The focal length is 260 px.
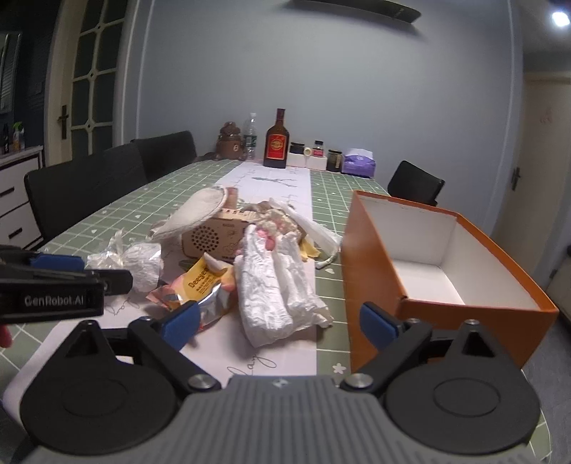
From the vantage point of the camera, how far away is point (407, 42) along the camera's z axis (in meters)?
0.93

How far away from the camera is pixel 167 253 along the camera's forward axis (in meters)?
0.40

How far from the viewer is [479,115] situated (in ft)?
3.36

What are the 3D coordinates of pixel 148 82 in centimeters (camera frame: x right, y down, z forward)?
(-70.4, -83.7, 111.5)

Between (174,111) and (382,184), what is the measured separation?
111.9 centimetres

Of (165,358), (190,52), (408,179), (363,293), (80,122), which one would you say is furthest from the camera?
(80,122)

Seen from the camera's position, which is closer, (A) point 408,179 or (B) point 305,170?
(A) point 408,179

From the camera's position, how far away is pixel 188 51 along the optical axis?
1040 mm

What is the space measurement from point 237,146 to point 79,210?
812mm

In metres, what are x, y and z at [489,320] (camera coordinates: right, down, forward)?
(0.174, 0.067, 0.165)

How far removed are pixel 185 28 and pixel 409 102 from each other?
118.7 centimetres

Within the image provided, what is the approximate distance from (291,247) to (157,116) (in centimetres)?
128.1

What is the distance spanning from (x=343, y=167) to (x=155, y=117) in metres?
1.00

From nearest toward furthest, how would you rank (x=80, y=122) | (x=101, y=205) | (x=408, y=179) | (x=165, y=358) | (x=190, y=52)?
(x=165, y=358) → (x=101, y=205) → (x=408, y=179) → (x=190, y=52) → (x=80, y=122)

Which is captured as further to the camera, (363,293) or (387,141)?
(387,141)

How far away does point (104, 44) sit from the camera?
1.08 metres

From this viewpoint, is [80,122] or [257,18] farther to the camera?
[80,122]

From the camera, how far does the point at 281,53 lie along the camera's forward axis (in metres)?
1.03

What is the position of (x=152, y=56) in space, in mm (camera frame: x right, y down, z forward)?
(-677, -973, 1050)

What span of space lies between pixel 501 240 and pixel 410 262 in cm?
263.0

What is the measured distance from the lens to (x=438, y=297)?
14.64 inches

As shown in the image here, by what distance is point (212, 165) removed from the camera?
3.372 ft

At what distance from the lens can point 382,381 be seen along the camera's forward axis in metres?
0.06
